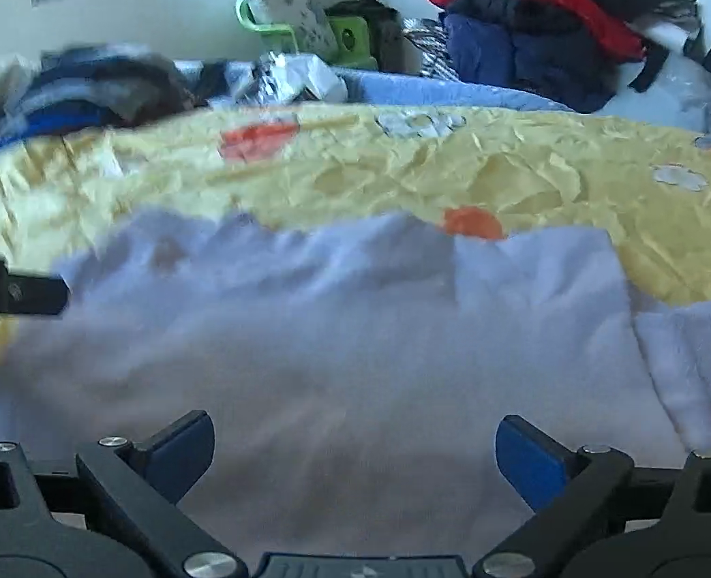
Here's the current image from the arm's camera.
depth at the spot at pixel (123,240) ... 29.3cm
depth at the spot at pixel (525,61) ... 123.1cm
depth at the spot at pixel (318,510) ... 15.9cm
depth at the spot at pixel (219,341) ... 23.5cm
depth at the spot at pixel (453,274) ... 27.5cm
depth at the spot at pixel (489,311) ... 24.5cm
